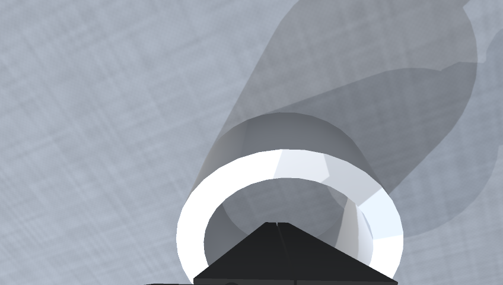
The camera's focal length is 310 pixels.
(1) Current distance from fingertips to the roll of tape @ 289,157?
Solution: 4.8 cm
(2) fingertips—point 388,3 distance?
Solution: 11.7 cm
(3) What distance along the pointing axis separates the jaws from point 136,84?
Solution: 2.2 cm
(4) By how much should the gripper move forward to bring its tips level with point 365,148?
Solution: 2.4 cm
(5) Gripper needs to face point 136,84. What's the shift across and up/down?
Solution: left by 7.4 cm, up by 7.0 cm
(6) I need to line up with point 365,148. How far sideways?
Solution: right by 5.0 cm
